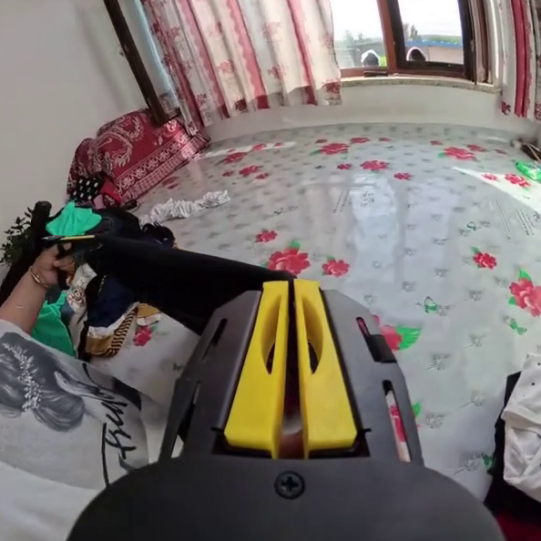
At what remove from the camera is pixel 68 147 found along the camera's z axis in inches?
69.06

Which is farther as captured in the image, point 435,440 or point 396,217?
point 396,217

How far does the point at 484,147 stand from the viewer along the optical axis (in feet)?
4.206

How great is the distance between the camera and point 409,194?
1027 millimetres

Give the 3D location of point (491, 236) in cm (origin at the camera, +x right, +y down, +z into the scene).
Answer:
(81.9, -14.4, 73.4)

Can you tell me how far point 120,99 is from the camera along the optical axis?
2.032 m

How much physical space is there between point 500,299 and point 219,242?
1.065m

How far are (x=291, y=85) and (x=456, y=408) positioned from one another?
7.121ft

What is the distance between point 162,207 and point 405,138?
5.592 ft

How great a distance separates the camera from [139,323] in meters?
0.845

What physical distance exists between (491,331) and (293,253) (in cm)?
68.3

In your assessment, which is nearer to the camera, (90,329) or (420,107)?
(90,329)

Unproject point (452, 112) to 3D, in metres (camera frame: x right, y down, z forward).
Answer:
(1.324, -1.202, 1.404)

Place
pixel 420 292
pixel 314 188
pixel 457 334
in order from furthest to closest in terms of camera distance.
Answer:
pixel 314 188 > pixel 420 292 > pixel 457 334

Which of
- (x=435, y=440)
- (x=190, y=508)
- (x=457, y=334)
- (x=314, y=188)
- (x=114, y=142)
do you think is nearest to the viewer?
(x=190, y=508)

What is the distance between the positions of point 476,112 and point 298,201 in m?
1.626

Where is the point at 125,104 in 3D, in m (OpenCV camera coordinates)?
(-1.487, -1.718, 2.082)

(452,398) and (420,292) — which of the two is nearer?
(452,398)

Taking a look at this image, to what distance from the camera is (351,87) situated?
1.579m

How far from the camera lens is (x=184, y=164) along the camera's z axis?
2245 mm

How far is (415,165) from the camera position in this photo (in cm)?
122.1

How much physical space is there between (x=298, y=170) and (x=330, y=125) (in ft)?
2.621

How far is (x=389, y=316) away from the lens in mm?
637
